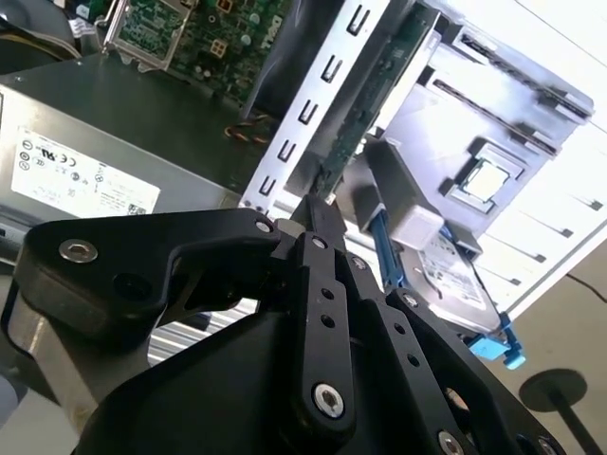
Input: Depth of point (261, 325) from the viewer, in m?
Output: 0.082 m.
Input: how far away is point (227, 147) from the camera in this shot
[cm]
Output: 26.2 cm.
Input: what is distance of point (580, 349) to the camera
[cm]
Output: 168.2 cm.
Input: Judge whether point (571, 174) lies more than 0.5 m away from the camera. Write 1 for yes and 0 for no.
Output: 0
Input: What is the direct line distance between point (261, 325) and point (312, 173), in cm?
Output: 26.9 cm.
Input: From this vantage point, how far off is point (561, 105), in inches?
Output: 12.4 in.
